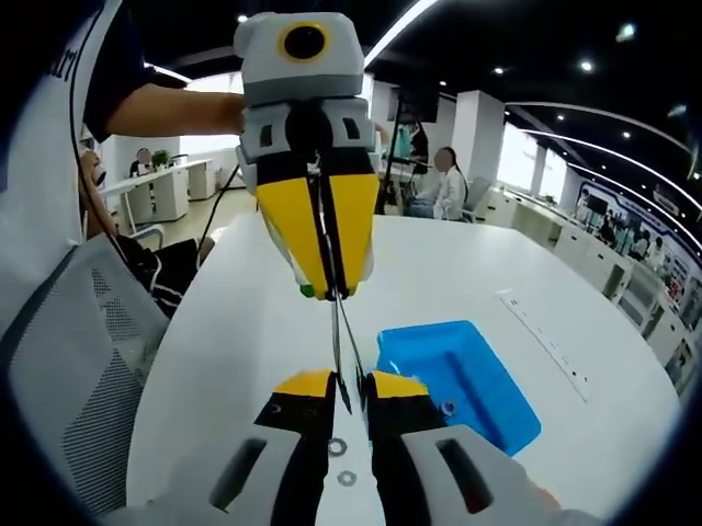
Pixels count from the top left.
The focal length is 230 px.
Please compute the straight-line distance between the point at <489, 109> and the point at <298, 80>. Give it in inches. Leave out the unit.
179.7
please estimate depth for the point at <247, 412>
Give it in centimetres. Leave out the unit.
17.4
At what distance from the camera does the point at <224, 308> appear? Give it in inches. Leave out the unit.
11.6
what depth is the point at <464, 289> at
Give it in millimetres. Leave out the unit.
407
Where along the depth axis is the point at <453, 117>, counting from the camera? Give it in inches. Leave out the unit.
142.5
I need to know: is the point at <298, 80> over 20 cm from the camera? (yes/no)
No
